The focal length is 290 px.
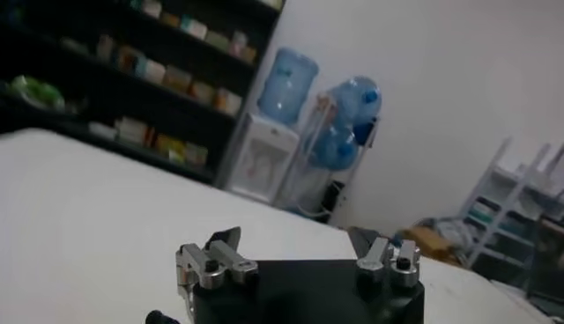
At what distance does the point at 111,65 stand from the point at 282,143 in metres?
0.993

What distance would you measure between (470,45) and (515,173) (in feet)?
3.745

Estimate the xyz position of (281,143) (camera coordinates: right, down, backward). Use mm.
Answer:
(-18, -123, -1659)

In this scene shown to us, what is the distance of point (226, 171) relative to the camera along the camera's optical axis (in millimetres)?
1642

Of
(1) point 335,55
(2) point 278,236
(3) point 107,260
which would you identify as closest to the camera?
(3) point 107,260

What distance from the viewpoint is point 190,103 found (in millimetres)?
1649

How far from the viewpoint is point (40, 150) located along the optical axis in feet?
1.369

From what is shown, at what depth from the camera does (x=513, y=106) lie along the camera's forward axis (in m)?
2.318

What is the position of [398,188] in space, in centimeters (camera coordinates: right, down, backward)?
(94.4, 20.0, -239.0)

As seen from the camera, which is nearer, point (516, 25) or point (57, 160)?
point (57, 160)

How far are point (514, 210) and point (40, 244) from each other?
2930 mm

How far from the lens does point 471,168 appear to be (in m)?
2.441

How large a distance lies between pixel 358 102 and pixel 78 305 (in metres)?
1.586

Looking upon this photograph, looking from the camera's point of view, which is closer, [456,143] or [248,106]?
[248,106]

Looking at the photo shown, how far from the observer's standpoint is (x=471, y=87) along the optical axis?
86.89 inches

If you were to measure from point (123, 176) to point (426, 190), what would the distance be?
2473 mm

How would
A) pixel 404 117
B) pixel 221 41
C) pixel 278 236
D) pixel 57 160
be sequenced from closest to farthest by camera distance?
pixel 57 160 < pixel 278 236 < pixel 221 41 < pixel 404 117

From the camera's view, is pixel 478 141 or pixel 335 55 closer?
pixel 335 55

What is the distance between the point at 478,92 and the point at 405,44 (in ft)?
2.478

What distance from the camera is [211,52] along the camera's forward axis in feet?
5.518

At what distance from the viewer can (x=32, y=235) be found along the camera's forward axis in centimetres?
28.3

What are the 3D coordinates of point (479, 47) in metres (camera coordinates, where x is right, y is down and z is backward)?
(1.441, -0.868, -2.115)

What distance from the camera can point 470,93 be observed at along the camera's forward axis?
2223 mm
